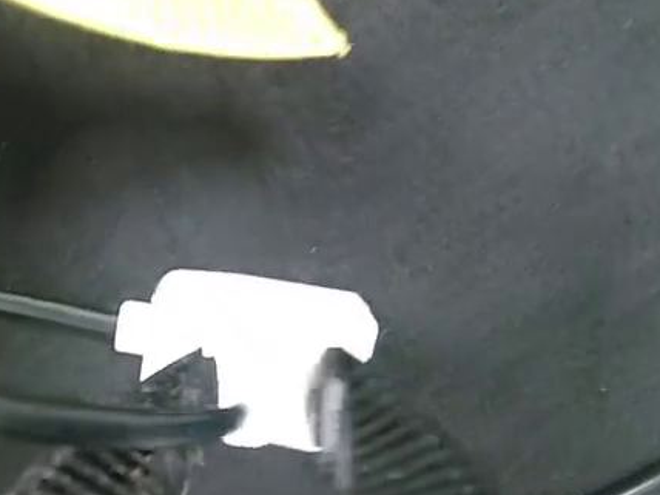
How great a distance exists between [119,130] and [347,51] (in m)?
0.053

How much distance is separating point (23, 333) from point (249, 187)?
65mm

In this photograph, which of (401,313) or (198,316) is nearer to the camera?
(198,316)

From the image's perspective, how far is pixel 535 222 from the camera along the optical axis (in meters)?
0.173

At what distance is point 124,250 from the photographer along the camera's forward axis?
6.32 inches

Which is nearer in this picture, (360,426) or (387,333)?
(360,426)

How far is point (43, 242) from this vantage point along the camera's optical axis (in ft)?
0.516

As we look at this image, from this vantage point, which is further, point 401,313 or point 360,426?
point 401,313

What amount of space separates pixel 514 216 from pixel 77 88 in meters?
0.104

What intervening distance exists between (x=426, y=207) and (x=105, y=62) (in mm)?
79

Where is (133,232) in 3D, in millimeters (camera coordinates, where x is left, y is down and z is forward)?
(46, -4, 160)

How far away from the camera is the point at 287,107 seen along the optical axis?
15.8cm

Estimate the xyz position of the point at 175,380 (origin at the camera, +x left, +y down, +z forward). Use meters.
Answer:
(0.028, 0.024, 0.123)

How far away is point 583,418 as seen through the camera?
19.0 centimetres

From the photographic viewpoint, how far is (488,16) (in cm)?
15.9

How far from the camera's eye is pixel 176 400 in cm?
11.8

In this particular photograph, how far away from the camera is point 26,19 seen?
0.146 m

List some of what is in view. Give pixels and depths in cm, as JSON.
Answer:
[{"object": "small white two-prong plug", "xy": [249, 324], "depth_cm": 14.1}]
